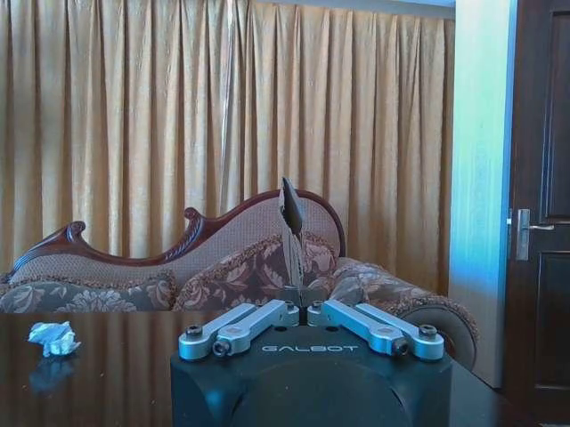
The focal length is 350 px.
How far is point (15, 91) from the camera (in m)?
2.138
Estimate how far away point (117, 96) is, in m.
2.215
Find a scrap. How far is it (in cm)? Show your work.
Location: (53, 338)
Edges: (53, 323), (54, 356)
Size in the image = √((54 − 53)² + (356 − 323)²) = 33 px
Actual size ≈ 4.2 cm
Distance = focal length × actual size / size in the image = 350 × 4.2 / 33 = 44.5 cm
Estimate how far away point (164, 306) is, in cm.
153.6
